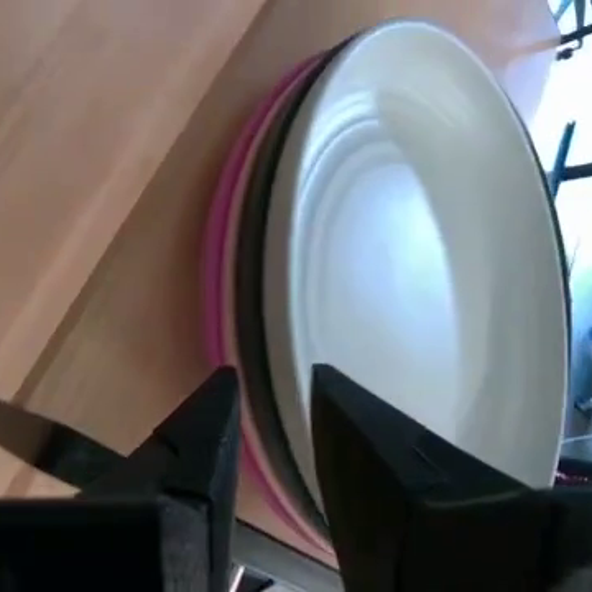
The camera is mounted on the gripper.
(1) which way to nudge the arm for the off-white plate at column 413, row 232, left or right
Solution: Right for the off-white plate at column 413, row 232.
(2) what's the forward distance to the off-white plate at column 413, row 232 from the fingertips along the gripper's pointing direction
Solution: Close to 12 cm.
